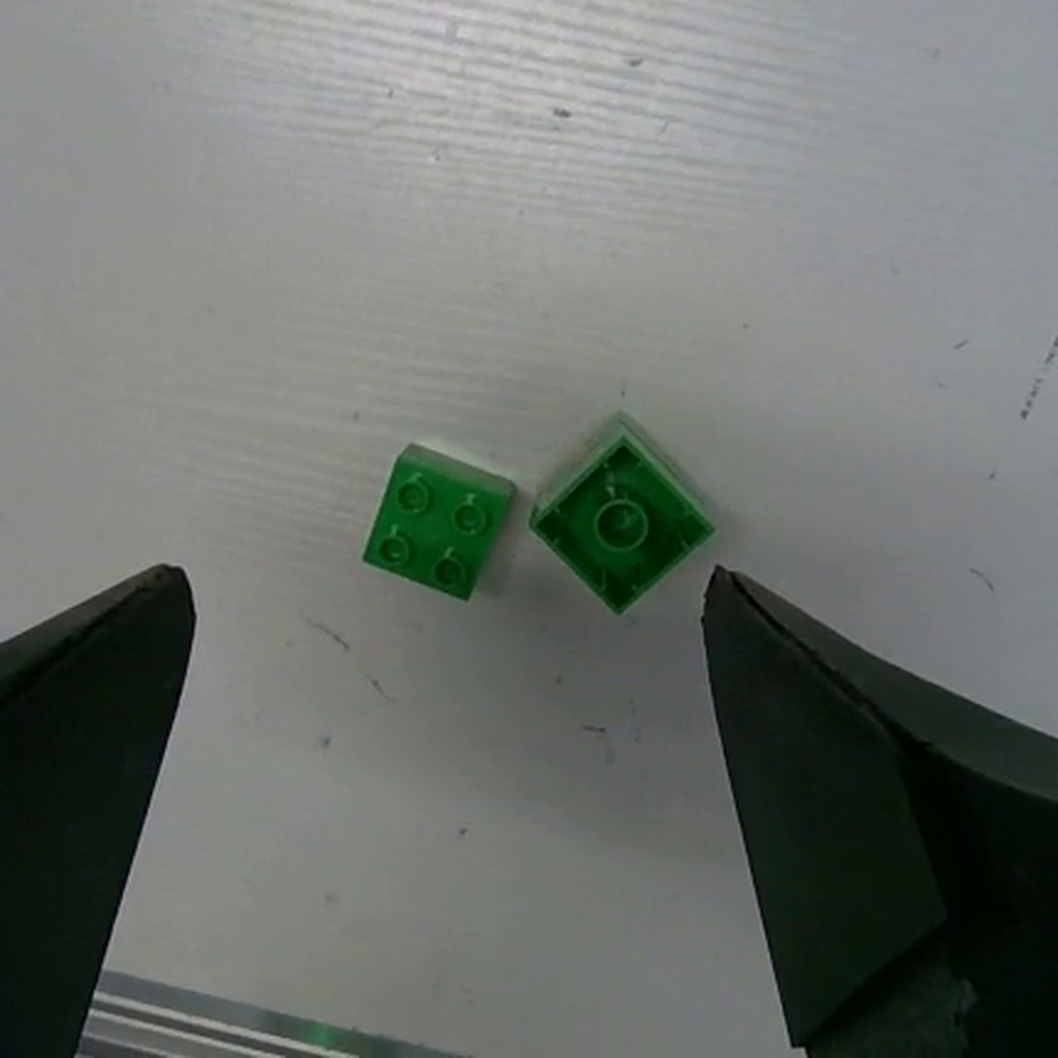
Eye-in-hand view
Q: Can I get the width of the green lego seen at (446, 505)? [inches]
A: around 1.3 inches
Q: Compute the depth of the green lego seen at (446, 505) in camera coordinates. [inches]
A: around 10.1 inches
